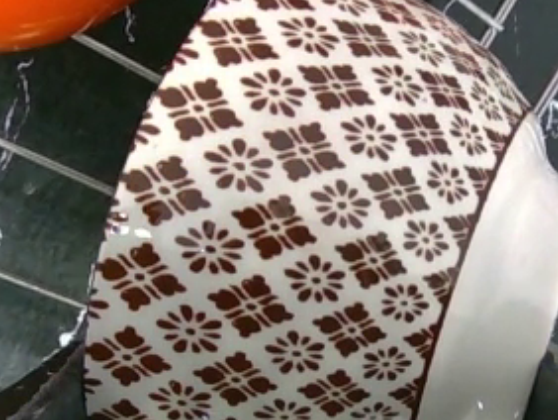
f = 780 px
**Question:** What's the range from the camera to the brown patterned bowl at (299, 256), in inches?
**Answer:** 4.1 inches

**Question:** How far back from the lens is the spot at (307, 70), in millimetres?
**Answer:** 113 millimetres

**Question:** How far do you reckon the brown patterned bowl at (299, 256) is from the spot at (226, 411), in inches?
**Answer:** 0.9 inches

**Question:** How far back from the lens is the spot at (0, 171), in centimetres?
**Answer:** 21.3 centimetres

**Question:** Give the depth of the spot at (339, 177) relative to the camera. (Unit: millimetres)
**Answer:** 107 millimetres

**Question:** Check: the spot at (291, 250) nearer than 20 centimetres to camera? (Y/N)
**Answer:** Y

